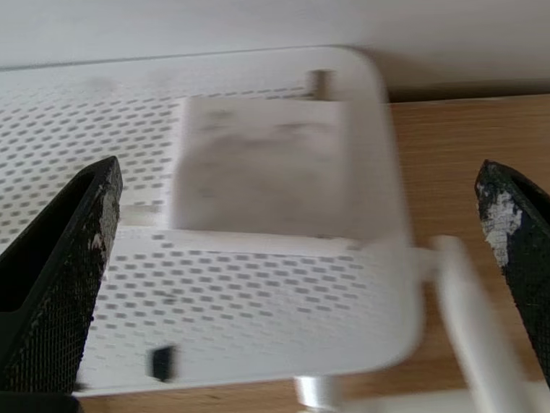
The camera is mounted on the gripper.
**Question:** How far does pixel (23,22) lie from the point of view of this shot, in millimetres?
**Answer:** 209 mm

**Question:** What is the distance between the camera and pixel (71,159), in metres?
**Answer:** 0.200 m

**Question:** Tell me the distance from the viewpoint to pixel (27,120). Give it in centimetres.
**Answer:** 20.6 cm

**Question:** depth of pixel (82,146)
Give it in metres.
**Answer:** 0.203 m

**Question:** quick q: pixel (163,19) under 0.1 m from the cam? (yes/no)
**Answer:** no

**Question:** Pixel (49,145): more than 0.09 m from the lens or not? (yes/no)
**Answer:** yes

